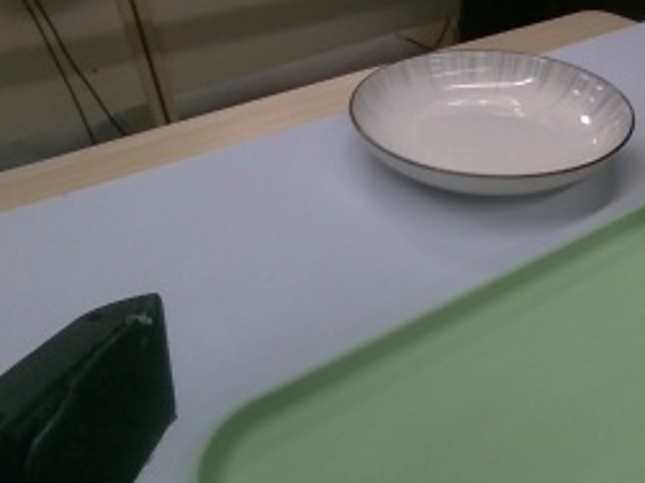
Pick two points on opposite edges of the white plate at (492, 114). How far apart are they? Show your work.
Real span ≈ 17.4 cm
Edges: (353, 123), (633, 123)
Span in the image = 633 - 353 = 280 px
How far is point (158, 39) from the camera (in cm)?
133.0
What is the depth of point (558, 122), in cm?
38.7
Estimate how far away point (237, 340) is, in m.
0.259
